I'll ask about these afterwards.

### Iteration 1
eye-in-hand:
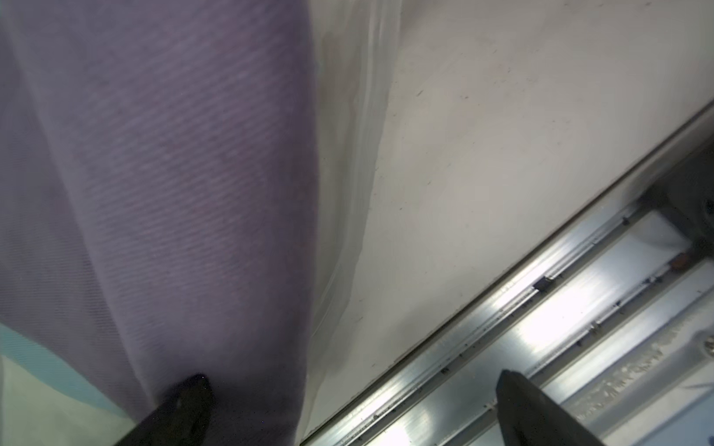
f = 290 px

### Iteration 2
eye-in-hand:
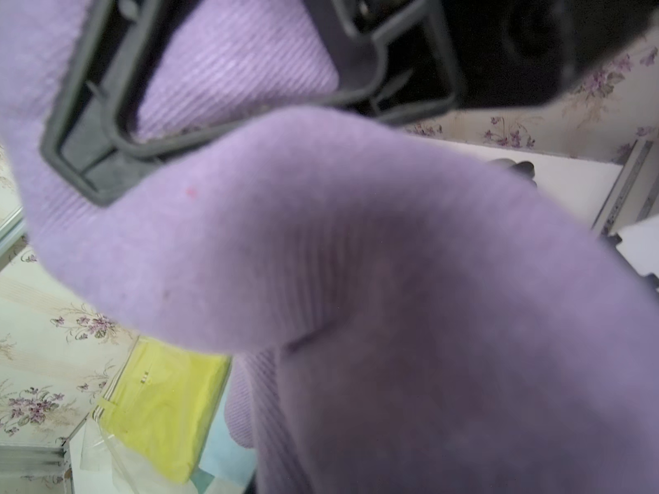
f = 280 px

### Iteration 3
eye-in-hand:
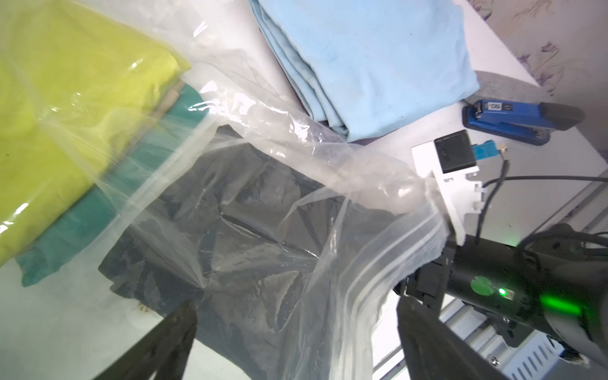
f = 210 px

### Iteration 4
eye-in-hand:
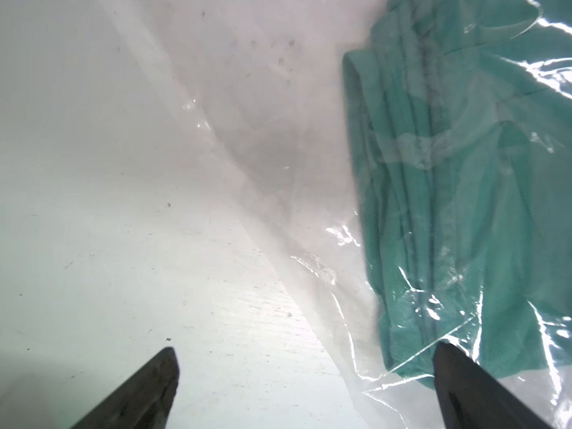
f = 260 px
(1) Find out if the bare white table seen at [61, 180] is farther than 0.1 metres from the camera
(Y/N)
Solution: Y
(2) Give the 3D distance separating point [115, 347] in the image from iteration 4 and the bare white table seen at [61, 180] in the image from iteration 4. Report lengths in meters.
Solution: Approximately 0.114 metres
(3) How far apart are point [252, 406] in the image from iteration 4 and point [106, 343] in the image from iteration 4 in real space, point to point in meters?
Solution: Approximately 0.116 metres
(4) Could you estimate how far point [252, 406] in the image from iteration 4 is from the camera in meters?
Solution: Approximately 0.211 metres
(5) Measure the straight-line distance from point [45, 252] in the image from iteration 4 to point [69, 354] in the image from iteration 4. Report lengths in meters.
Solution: Approximately 0.070 metres
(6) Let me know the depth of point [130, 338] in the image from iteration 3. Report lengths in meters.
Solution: Approximately 0.246 metres
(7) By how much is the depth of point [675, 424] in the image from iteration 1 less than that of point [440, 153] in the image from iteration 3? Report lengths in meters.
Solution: 0.055 metres
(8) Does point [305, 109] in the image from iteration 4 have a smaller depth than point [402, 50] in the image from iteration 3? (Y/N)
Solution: Y
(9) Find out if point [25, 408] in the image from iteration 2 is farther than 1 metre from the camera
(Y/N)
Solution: N
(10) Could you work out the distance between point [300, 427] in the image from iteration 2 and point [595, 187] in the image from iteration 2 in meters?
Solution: Approximately 0.638 metres
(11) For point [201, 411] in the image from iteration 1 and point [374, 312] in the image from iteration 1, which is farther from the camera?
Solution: Point [374, 312] in the image from iteration 1
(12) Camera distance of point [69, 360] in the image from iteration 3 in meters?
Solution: Approximately 0.235 metres
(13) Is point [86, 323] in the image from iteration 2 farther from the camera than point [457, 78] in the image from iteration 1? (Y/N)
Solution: Y
